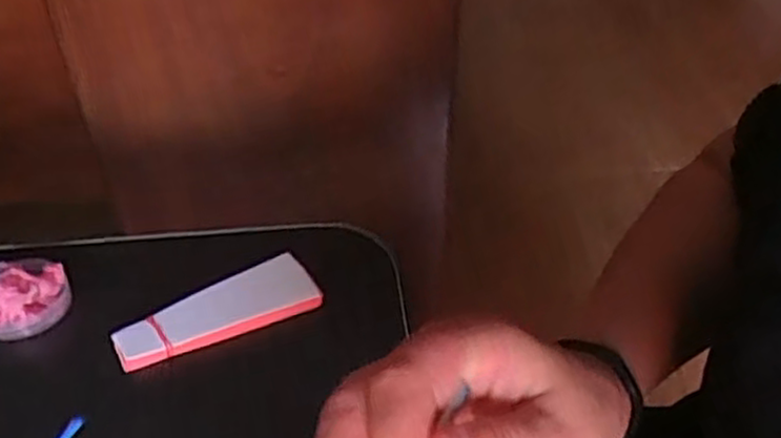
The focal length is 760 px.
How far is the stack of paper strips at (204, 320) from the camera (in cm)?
42.2
